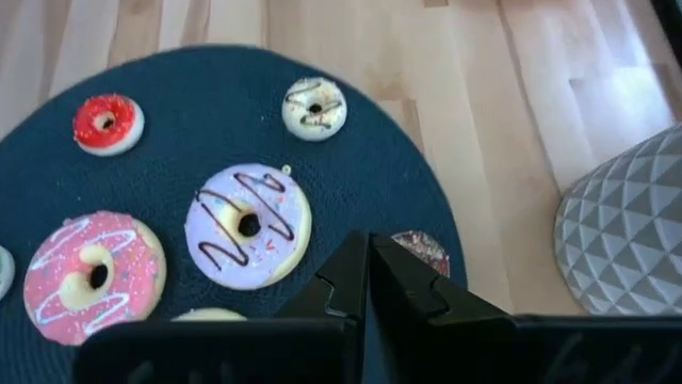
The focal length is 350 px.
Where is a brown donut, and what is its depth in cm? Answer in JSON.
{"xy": [425, 248], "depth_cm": 22.6}
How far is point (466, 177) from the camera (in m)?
0.263
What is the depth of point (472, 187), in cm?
26.1
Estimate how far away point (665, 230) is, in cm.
15.8
